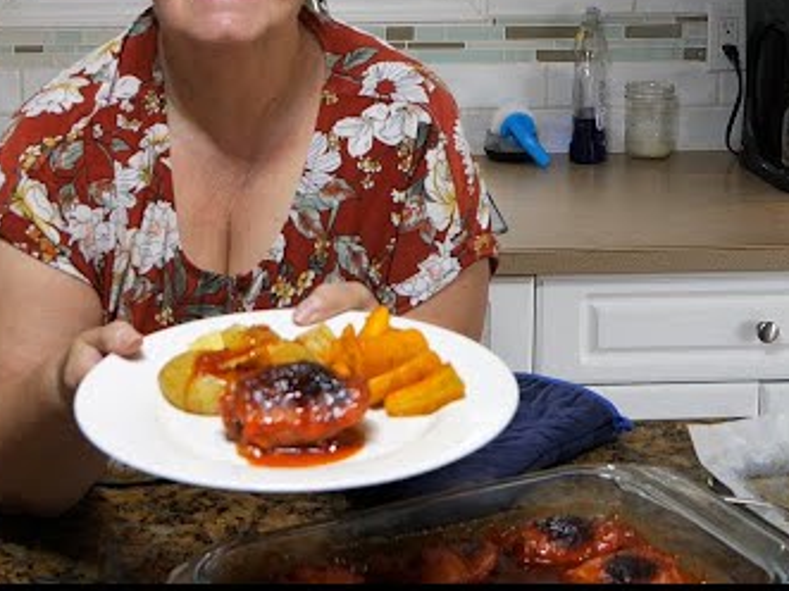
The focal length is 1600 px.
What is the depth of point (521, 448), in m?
1.426
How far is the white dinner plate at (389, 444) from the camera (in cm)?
109.9
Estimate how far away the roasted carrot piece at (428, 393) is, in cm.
114.7
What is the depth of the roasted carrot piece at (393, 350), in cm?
119.4
